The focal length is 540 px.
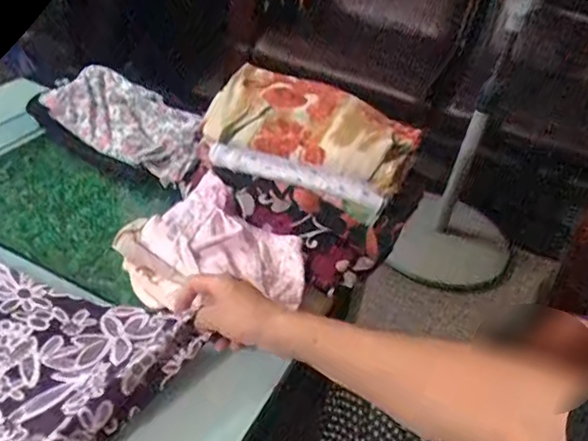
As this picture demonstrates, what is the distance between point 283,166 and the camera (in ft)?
2.183

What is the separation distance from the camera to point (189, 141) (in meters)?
0.846

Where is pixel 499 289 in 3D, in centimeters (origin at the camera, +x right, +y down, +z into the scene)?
(50.4, 17.0, 133.3)

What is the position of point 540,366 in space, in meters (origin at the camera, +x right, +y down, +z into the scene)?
(0.159, 0.094, 0.351)

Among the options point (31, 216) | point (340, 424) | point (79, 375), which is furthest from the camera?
point (31, 216)

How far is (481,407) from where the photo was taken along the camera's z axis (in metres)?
0.374

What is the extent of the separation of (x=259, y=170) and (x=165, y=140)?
232mm

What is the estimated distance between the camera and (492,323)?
1.380 metres

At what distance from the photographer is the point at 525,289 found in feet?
4.314

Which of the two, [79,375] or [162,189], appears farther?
[162,189]

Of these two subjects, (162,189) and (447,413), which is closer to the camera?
(447,413)

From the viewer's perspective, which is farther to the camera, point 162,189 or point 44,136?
point 44,136

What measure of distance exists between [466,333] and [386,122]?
2.747ft

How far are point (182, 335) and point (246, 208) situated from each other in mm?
229

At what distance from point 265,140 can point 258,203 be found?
8.3 centimetres

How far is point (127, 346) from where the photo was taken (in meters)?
0.523

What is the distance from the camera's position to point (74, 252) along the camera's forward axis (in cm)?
70.5

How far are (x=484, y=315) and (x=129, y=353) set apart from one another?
1.069 m

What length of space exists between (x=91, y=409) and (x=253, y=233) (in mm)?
298

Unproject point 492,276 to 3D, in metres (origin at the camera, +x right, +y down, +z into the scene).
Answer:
(0.495, 0.140, 1.351)

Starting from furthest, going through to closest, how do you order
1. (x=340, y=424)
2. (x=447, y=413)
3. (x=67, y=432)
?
1. (x=340, y=424)
2. (x=67, y=432)
3. (x=447, y=413)

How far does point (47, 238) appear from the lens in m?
0.719

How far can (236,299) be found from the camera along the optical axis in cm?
51.1
